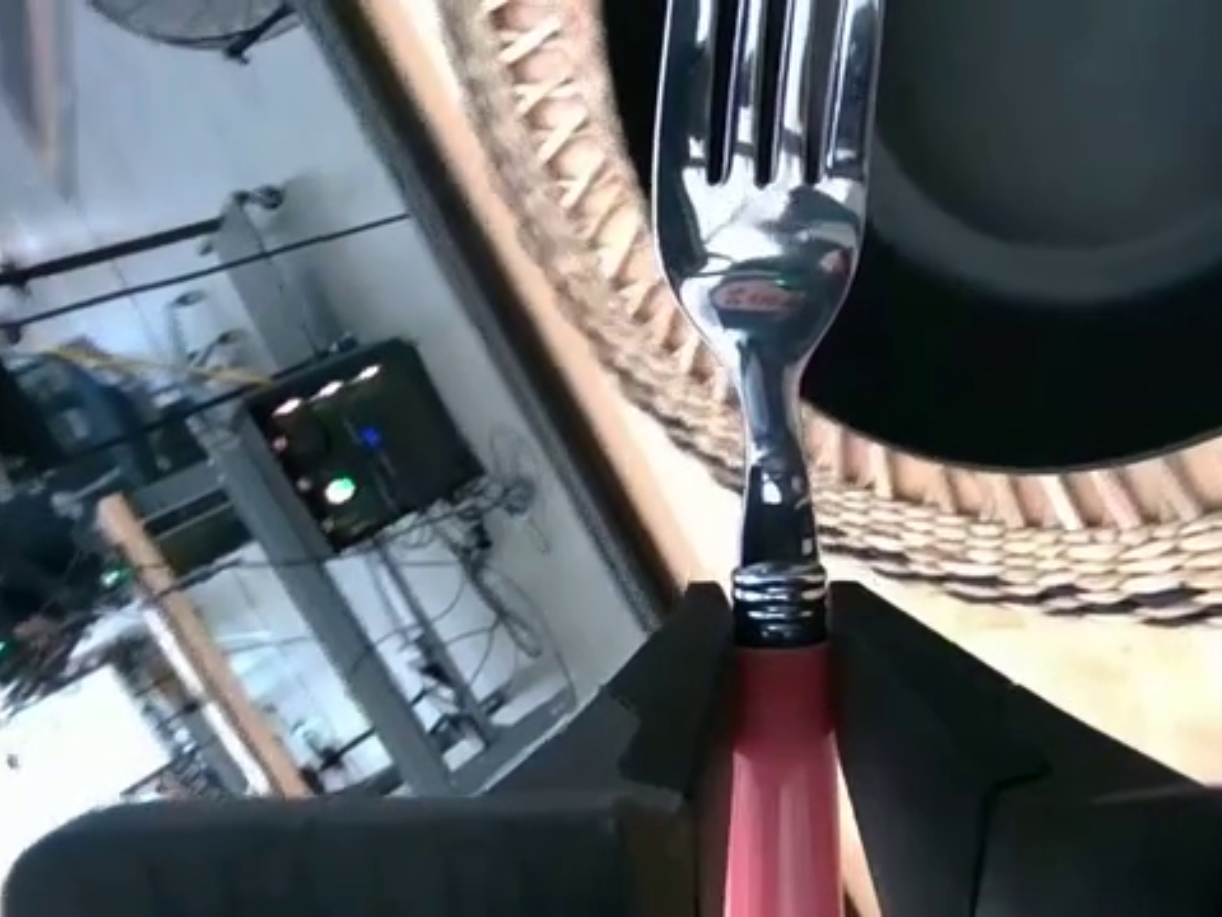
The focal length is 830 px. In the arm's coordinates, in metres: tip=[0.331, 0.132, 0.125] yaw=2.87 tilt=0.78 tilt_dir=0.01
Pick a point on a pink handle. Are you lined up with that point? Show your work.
Pink handle: at (782, 778)
Going straight down, the gripper lands at: (1037, 405)
Offset right in the picture ≈ 0.016 m (measured in the arm's xy plane; from this camera angle, the point appears left of the landing spot)
Offset up in the picture ≈ -0.005 m
Picture right, in the arm's axes = (cos(yaw), sin(yaw)) = (cos(2.87), sin(2.87)) = (-0.963, 0.268)
Picture up, in the arm's axes = (-sin(yaw), cos(yaw)) = (-0.268, -0.963)
Move = offset right × picture right + offset up × picture up = 0.016 × (-0.963, 0.268) + (-0.005) × (-0.268, -0.963) = (-0.014, 0.009) m
Goal = tip + move = (0.331, 0.132) + (-0.014, 0.009) = (0.317, 0.141) m
Distance to move = √((-0.014)² + 0.009²) = 0.017 m
Lined up (within 0.02 m)? 0.017 < 0.02, so yes
